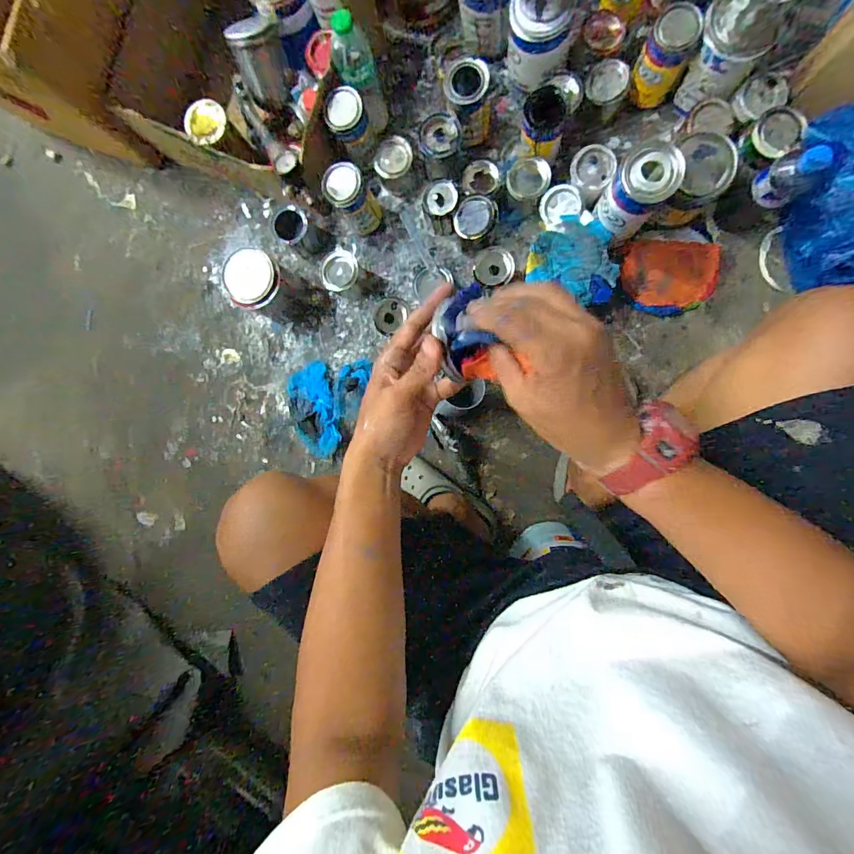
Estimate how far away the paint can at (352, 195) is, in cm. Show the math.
Edges: (330, 166), (373, 234)
Actual size ≈ 14.7 cm
Size in the image = √((373 − 330)² + (234 − 166)²) = 80 px
Focal length ≈ 420 px
Distance = focal length × actual size / size in the image = 420 × 14.7 / 80 = 77.2 cm
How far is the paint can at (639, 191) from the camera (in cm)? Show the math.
Edges: (680, 150), (602, 231)
Actual size ≈ 17.4 cm
Size in the image = √((680 − 602)² + (231 − 150)²) = 112 px
Distance = focal length × actual size / size in the image = 420 × 17.4 / 112 = 65.2 cm
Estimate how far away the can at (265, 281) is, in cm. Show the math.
Edges: (223, 287), (294, 287)
Actual size ≈ 13.5 cm
Size in the image = 294 − 223 = 71 px
Distance = focal length × actual size / size in the image = 420 × 13.5 / 71 = 79.9 cm
